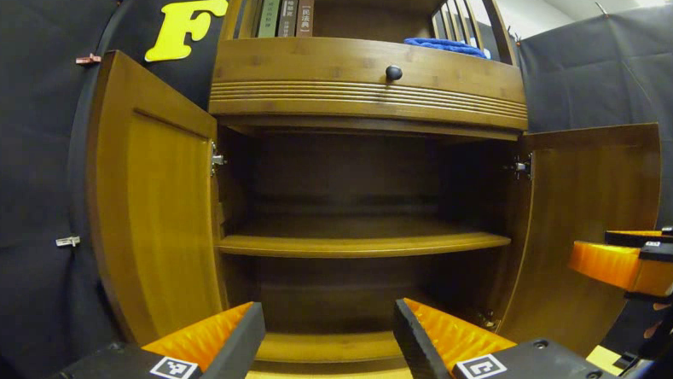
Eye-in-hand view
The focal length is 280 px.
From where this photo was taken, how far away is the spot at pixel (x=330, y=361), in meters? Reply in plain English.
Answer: From where the picture was taken, the spot at pixel (x=330, y=361) is about 0.474 meters away.
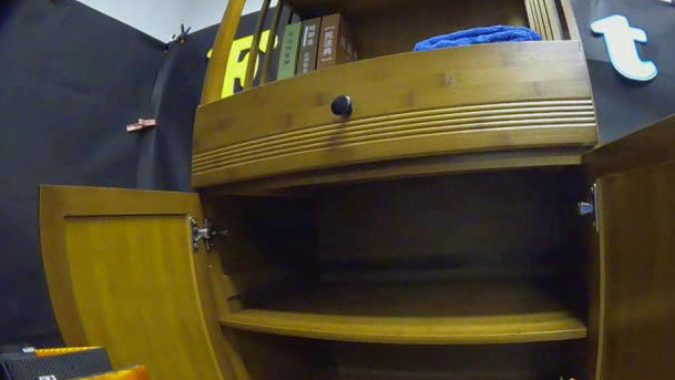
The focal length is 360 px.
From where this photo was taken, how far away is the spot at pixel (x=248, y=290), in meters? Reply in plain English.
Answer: From where the picture was taken, the spot at pixel (x=248, y=290) is about 0.614 meters away.
